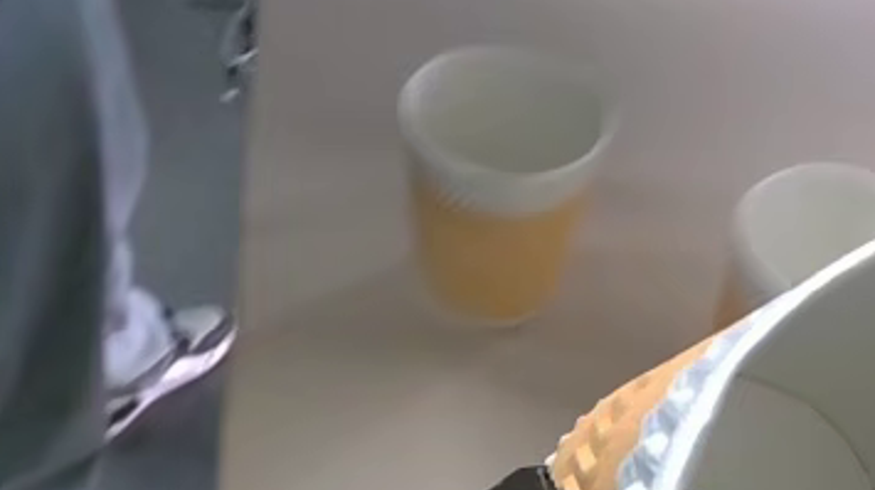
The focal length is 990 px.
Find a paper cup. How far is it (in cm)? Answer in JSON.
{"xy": [521, 203], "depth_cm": 34.2}
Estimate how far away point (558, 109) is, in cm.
37.7
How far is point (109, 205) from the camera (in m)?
0.60
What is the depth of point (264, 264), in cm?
40.3
